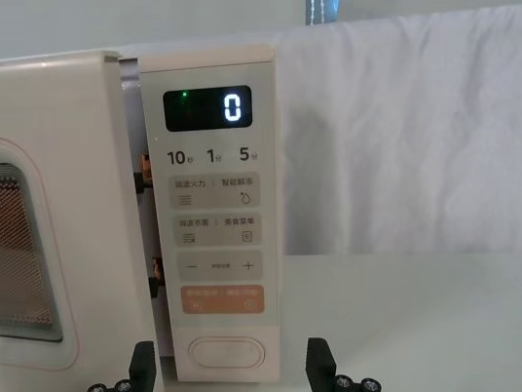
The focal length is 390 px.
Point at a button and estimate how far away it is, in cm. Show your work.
Position in the image: (209, 352)
Edges: (188, 352), (264, 352)
Size in pixels = 264 − 188 = 76 px
Physical size ≈ 5.7 cm
Depth = focal length × physical size / size in pixels = 390 × 5.7 / 76 = 29.2 cm
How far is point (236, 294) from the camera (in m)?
0.268
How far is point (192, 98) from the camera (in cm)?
22.6
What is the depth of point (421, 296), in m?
0.415
